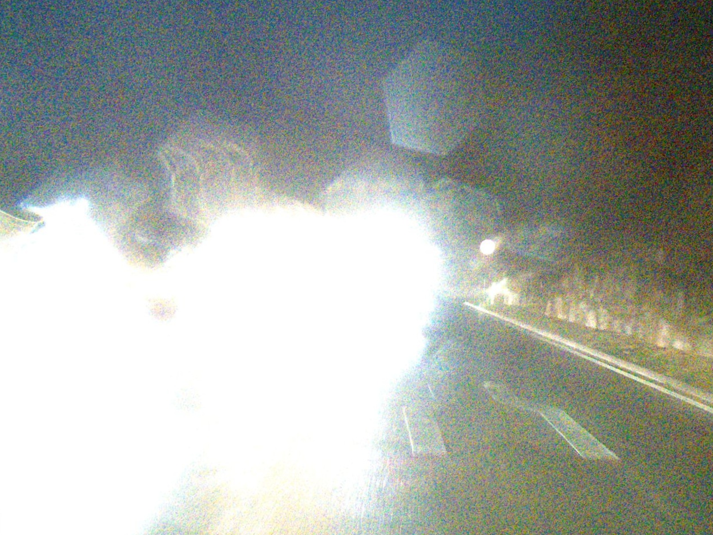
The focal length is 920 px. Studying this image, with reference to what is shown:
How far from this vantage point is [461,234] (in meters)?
40.2

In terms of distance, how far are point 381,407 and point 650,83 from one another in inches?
899

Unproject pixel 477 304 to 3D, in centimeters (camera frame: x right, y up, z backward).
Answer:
(532, -155, -4010)

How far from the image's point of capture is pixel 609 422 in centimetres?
931

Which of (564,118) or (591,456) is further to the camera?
(564,118)

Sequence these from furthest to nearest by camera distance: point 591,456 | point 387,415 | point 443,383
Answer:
1. point 443,383
2. point 387,415
3. point 591,456

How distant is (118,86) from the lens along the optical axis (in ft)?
153

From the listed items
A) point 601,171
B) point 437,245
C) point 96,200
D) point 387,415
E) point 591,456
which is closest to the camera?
point 591,456

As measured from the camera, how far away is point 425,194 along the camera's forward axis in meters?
40.3

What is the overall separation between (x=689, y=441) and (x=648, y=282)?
389 inches

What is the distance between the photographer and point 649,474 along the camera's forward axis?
7170 millimetres

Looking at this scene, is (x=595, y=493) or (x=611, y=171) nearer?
(x=595, y=493)

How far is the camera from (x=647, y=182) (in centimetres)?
3058

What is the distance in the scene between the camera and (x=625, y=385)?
12.8m

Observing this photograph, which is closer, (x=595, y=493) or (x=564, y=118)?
(x=595, y=493)

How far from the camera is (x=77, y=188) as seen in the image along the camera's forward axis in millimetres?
72034

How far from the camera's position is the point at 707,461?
7.56m

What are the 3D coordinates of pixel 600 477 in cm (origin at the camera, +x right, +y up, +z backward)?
(188, -154, -697)

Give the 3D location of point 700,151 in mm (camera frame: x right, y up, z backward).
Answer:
(10771, 3470, -28126)

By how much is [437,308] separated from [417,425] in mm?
31030

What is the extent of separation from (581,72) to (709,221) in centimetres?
1443

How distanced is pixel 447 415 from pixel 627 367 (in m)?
5.89

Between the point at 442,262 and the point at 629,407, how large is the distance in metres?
29.9
